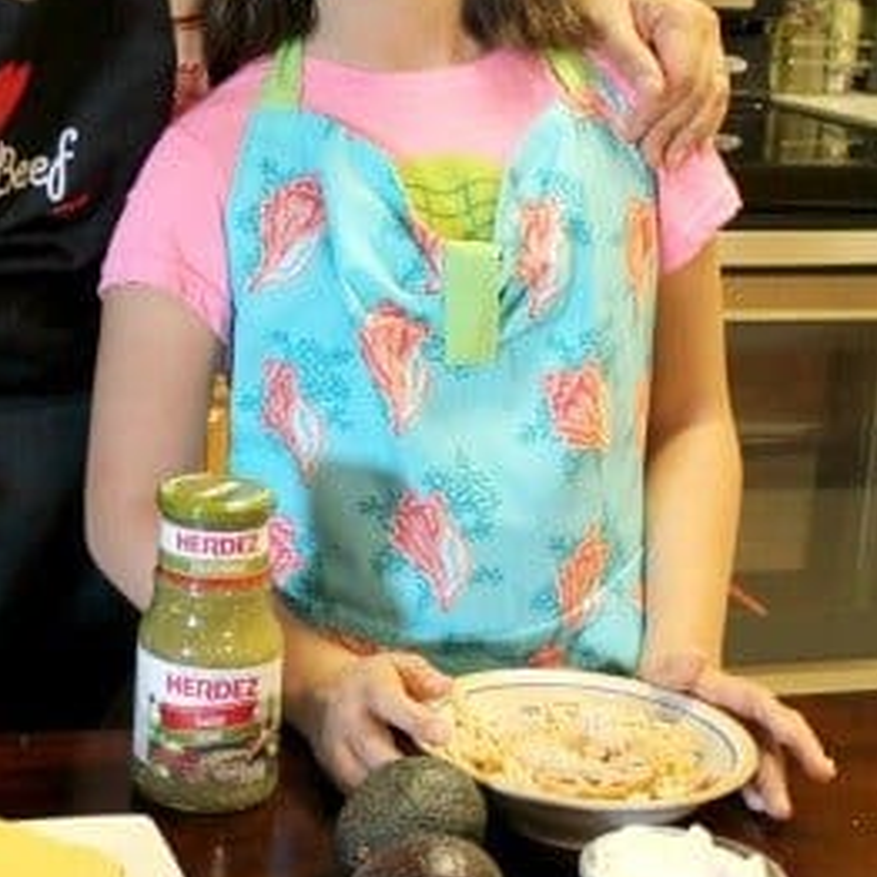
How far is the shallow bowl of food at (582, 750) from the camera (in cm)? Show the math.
Opposite edges: (443, 758), (759, 758)
Actual span: about 14.3 cm
Apparent span = 759 - 443 = 316 px
Focal length: about 2190 px
Depth = focal length * actual span / apparent span = 2190 * 14.3 / 316 = 99.1 cm
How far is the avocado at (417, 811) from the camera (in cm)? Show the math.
Opposite edges: (335, 831), (485, 800)
Actual span: about 6.4 cm
Apparent span = sqrt((485 - 335)^2 + (831 - 800)^2) = 153 px
Depth = focal length * actual span / apparent span = 2190 * 6.4 / 153 = 91.6 cm
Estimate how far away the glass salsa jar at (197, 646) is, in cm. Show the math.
Opposite edges: (216, 473), (202, 816)
Actual span: about 15.2 cm
Apparent span = sqrt((216 - 202)^2 + (816 - 473)^2) = 343 px
Depth = focal length * actual span / apparent span = 2190 * 15.2 / 343 = 97.0 cm
